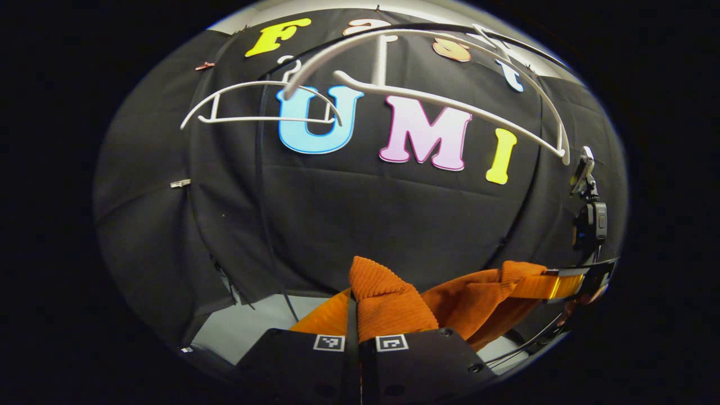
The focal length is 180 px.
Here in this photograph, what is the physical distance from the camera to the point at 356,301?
109mm

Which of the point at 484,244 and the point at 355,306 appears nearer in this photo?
the point at 355,306

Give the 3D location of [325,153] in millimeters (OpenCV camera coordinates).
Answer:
(-119, -206, 603)

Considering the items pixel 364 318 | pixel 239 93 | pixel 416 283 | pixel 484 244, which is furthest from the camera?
pixel 416 283

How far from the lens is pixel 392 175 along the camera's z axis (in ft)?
2.10

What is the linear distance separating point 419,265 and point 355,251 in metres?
0.35

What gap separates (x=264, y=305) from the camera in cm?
103.3

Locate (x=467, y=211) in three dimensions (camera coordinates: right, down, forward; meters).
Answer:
(0.480, 0.033, 0.695)

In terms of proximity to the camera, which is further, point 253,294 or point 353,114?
point 253,294

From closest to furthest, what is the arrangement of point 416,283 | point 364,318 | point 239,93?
point 364,318
point 239,93
point 416,283

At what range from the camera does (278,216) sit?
72.1cm

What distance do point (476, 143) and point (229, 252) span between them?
1.37m

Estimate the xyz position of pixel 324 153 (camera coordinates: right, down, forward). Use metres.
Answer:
(-0.125, -0.208, 0.602)

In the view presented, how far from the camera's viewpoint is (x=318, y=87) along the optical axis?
509 mm

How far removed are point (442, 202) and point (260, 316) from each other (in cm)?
146.1

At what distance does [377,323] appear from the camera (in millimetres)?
80

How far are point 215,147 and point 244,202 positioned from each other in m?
0.34

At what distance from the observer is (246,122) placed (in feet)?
1.81

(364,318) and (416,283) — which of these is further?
(416,283)

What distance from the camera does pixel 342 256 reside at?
82.2 cm

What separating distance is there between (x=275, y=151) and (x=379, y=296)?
2.164ft

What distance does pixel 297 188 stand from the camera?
66.3 cm

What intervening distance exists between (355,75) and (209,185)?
84.7 cm
